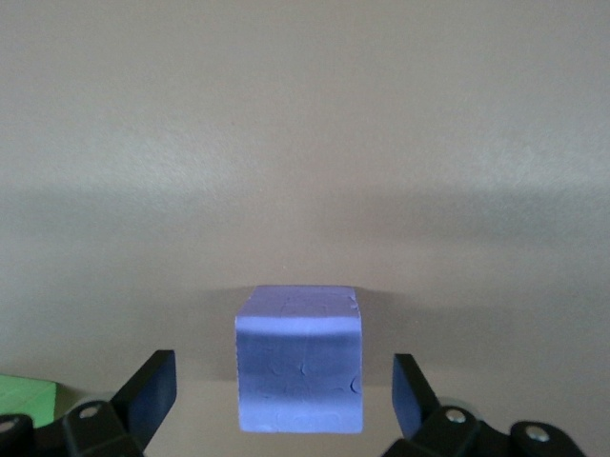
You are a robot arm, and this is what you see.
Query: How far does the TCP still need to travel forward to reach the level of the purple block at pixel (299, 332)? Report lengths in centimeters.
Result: 0.6cm
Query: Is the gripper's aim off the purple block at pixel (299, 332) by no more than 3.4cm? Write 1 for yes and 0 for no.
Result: 1
